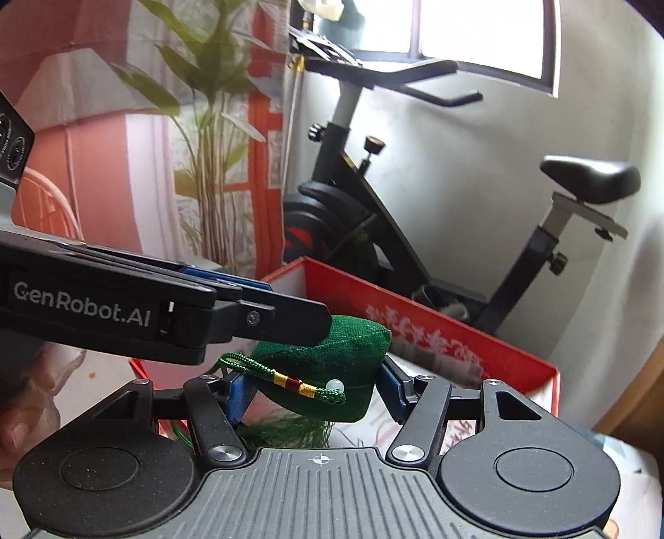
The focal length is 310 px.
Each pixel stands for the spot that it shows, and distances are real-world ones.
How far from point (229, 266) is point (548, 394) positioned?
68.5 cm

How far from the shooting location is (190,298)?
0.244 ft

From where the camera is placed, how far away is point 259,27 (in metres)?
0.484

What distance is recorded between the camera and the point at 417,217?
1011 millimetres

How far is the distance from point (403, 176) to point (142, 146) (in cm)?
81.9

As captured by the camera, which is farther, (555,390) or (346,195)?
(346,195)

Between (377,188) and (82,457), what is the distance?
1125 mm

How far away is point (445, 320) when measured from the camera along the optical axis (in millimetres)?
280

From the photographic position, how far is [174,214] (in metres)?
0.564

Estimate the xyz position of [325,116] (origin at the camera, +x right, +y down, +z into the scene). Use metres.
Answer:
(0.030, -0.640, 1.020)

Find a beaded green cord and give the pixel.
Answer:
(289, 382)

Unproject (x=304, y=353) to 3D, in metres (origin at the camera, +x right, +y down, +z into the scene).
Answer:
(-0.005, 0.026, 0.125)

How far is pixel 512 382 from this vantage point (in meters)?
0.250

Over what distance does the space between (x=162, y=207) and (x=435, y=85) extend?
85.9 centimetres

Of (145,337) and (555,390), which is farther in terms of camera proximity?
(555,390)

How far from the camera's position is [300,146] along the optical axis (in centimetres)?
112.8

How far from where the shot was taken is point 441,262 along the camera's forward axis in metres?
1.022

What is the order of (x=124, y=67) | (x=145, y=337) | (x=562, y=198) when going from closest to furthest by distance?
1. (x=145, y=337)
2. (x=124, y=67)
3. (x=562, y=198)
